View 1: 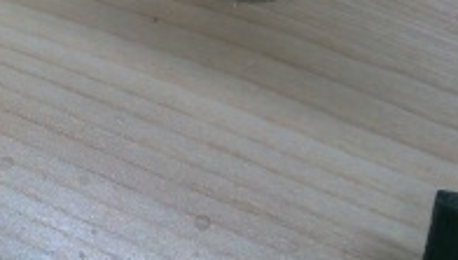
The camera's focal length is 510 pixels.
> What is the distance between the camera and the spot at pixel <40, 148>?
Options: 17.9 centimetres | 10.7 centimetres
10.7 centimetres
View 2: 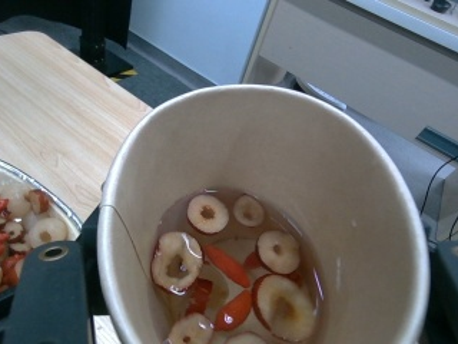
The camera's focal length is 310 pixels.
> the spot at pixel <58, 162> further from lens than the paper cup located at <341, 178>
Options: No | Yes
Yes
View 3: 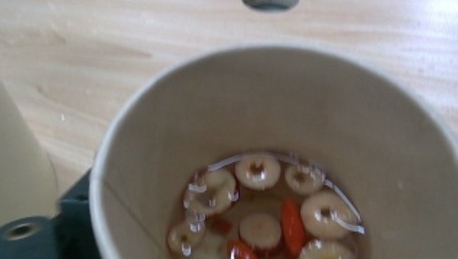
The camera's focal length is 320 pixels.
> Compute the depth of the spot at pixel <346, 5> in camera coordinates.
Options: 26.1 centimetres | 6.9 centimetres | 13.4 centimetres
26.1 centimetres
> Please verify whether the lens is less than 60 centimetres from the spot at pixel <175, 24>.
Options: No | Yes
Yes
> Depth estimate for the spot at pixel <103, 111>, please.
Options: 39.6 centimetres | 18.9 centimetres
18.9 centimetres
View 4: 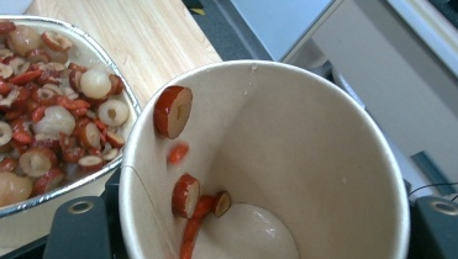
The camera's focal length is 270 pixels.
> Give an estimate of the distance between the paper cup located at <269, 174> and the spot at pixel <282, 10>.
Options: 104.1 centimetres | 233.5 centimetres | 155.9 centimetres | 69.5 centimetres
155.9 centimetres
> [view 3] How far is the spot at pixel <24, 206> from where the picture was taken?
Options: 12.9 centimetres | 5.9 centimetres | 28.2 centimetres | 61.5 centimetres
12.9 centimetres
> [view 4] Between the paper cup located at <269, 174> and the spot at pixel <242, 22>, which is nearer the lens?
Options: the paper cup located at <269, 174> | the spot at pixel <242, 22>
the paper cup located at <269, 174>
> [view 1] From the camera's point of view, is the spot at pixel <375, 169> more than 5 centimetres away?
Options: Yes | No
Yes
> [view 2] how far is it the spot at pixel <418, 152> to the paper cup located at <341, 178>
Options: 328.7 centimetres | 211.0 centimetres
211.0 centimetres
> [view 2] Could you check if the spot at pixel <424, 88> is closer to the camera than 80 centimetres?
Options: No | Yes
No
